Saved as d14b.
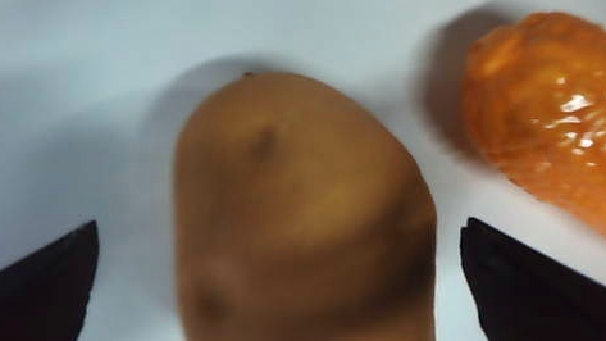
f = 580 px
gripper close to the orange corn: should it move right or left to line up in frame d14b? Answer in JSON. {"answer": "right"}
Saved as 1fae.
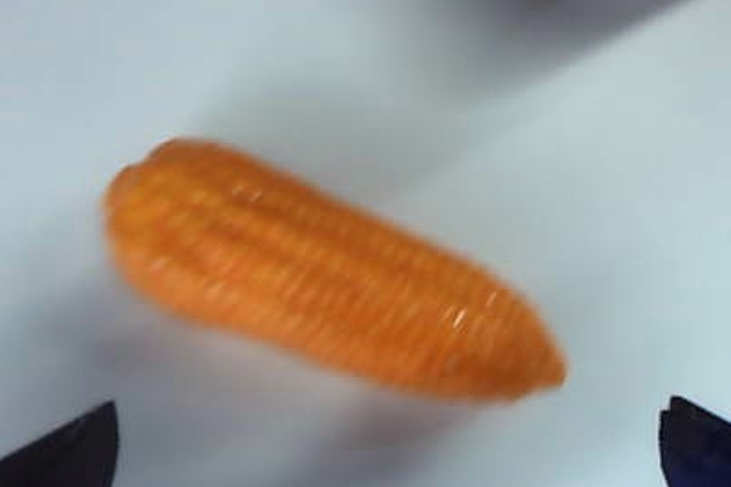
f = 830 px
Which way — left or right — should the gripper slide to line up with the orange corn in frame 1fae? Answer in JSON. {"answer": "left"}
